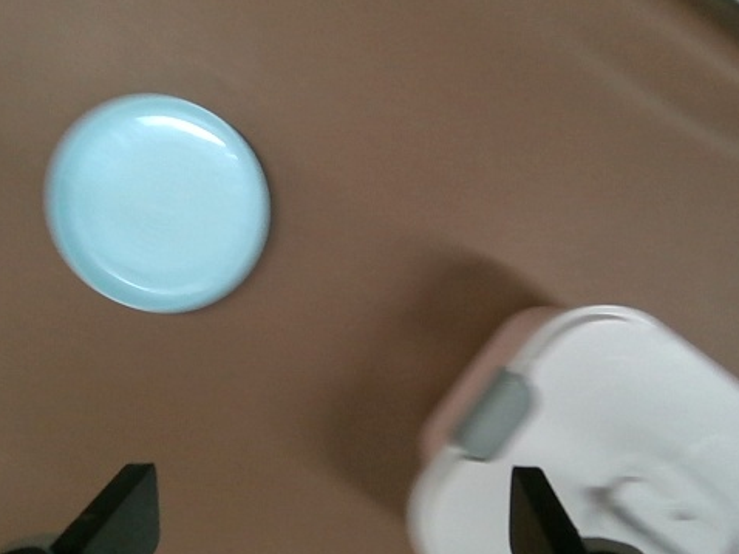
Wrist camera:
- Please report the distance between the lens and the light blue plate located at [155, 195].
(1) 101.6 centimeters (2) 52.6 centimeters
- 2
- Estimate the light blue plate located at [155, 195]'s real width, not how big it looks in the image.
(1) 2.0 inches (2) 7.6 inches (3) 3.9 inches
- 2
